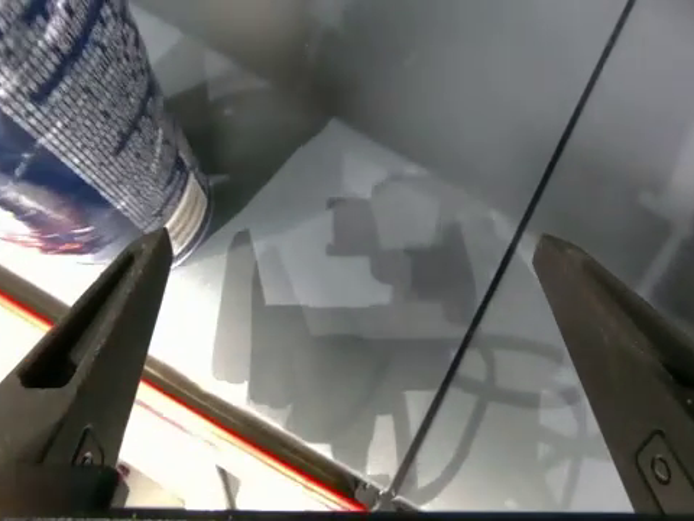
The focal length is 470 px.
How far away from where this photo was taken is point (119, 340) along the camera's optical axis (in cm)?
8.7

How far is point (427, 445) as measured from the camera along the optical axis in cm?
18.6

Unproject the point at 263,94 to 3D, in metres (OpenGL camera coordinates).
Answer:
(-0.038, 0.076, -0.216)

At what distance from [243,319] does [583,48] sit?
0.706ft

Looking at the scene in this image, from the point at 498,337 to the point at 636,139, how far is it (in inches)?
4.92

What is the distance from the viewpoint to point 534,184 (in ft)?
0.73

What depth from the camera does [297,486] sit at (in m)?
0.18

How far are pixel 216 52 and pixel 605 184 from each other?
19.3 centimetres

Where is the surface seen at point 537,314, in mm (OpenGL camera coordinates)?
(81, -23, -207)

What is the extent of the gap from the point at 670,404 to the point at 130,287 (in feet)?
0.32

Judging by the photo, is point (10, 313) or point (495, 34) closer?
point (10, 313)

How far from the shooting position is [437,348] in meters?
0.20

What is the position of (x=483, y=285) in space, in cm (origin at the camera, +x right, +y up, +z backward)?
(5.9, -1.1, -20.7)

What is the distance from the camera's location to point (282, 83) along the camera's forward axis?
0.22m

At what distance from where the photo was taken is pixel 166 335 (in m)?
0.18

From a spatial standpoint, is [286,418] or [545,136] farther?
[545,136]

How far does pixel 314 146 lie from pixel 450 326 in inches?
3.87

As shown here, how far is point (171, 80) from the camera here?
21.1 centimetres

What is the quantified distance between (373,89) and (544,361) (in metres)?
0.14

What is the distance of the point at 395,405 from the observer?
0.618ft

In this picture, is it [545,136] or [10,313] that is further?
[545,136]
